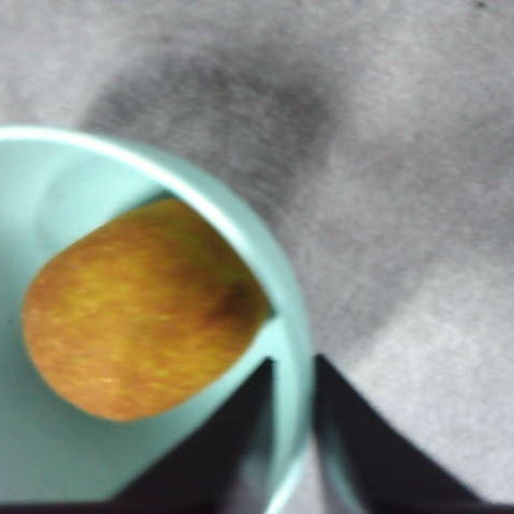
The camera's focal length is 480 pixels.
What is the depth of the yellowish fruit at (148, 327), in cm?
12.7
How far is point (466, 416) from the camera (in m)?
0.166
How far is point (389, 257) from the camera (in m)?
0.151
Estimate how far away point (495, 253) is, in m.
0.145
